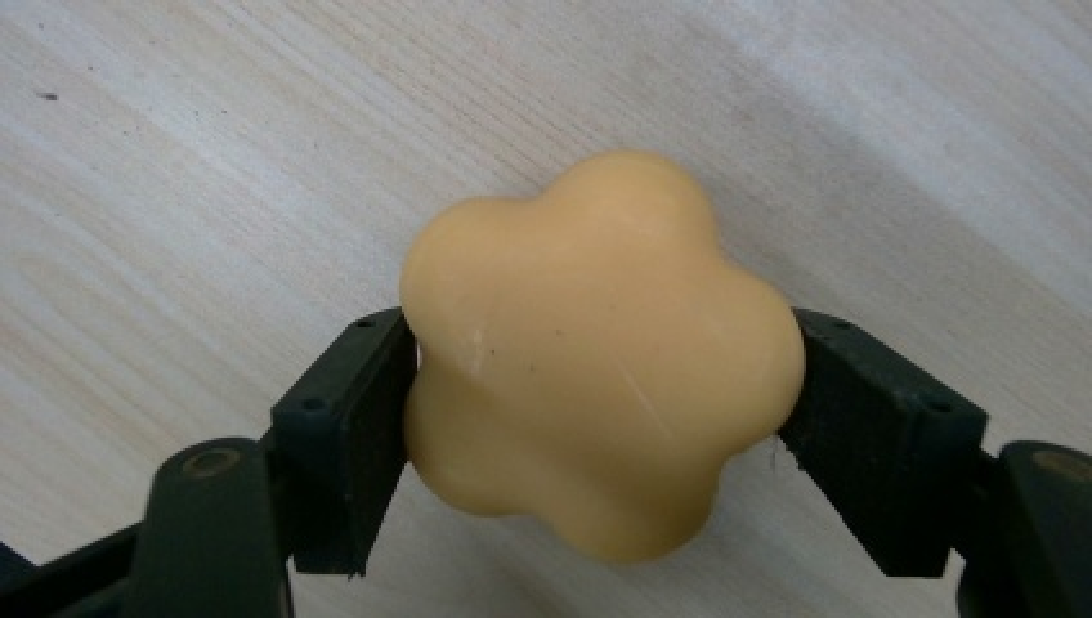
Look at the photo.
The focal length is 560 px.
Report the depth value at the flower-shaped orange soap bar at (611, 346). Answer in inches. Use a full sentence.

From where the picture was taken, the flower-shaped orange soap bar at (611, 346) is about 2.8 inches away.

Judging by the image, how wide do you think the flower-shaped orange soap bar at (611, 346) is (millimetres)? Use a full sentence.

The real-world width of the flower-shaped orange soap bar at (611, 346) is close to 51 millimetres.

